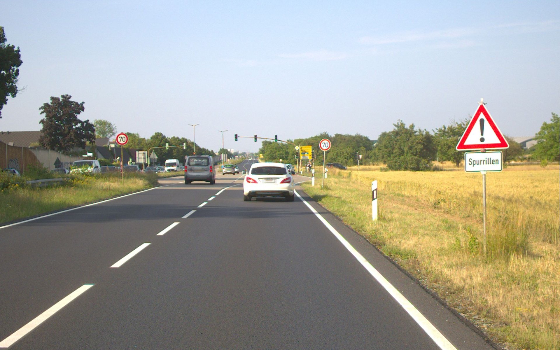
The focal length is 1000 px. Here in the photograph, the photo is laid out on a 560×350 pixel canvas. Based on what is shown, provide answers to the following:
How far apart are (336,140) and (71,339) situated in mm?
41632

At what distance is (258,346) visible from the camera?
8194mm

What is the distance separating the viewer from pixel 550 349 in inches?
313

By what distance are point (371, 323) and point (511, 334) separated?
1.27 m

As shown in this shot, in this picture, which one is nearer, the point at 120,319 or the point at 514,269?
the point at 120,319

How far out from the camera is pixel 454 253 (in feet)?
52.8

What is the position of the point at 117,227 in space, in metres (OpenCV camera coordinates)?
(-3.58, 1.23, 22.17)

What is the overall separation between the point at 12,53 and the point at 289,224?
5812 cm

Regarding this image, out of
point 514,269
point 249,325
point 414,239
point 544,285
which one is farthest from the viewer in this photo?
point 414,239

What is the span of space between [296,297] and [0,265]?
208 inches

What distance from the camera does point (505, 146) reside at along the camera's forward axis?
15.8 metres

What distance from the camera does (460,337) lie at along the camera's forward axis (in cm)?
861

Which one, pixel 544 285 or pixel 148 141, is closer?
pixel 544 285

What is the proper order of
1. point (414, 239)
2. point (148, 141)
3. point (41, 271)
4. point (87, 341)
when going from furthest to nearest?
point (148, 141), point (414, 239), point (41, 271), point (87, 341)

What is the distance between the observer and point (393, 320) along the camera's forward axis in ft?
31.4

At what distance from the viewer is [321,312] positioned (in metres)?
9.89

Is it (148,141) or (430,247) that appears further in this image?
(148,141)

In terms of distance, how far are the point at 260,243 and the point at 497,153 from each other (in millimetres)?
4776

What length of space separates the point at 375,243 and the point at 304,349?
10.7 meters

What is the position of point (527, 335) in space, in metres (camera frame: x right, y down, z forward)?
(2.22, 1.45, 8.89)

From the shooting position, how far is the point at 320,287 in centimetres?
1211

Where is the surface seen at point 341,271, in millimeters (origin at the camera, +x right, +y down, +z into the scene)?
(872, 1364, 13747)

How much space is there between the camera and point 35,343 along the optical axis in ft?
26.9
